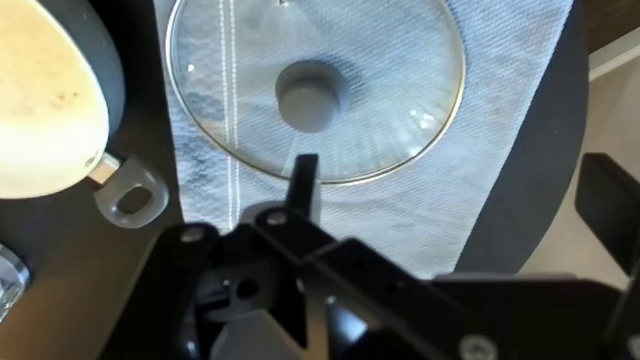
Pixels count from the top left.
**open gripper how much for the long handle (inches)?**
2.8 in.

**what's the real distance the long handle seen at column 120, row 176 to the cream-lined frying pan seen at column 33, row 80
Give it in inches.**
5.1 in.

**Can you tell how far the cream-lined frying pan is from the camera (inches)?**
18.1 in.

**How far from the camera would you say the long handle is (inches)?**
17.4 in.

